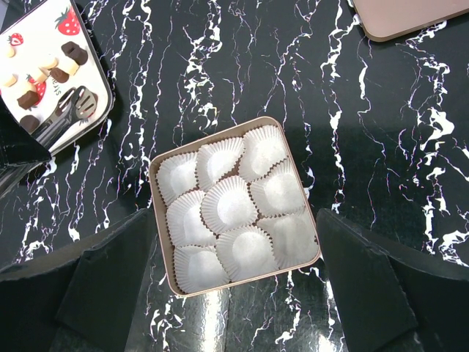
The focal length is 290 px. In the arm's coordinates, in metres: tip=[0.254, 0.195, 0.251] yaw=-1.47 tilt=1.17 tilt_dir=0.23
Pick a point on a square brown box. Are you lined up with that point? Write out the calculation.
Square brown box: pixel (237, 131)
Where the gripper would land if lowered straight down: (287, 242)
Offset right in the picture ≈ -0.057 m
Offset up in the picture ≈ 0.144 m
Picture right, in the arm's axes = (cos(yaw), sin(yaw)) = (cos(-1.47), sin(-1.47)) = (0.101, -0.995)
Picture up, in the arm's axes = (-sin(yaw), cos(yaw)) = (0.995, 0.101)
Move = offset right × picture right + offset up × picture up = -0.057 × (0.101, -0.995) + 0.144 × (0.995, 0.101) = (0.138, 0.071) m
Goal = tip + move = (0.254, 0.195) + (0.138, 0.071) = (0.392, 0.266) m
Length of the move = √(0.138² + 0.071²) = 0.155 m
Lined up (within 0.02 m)? 0.155 ≥ 0.02, so no
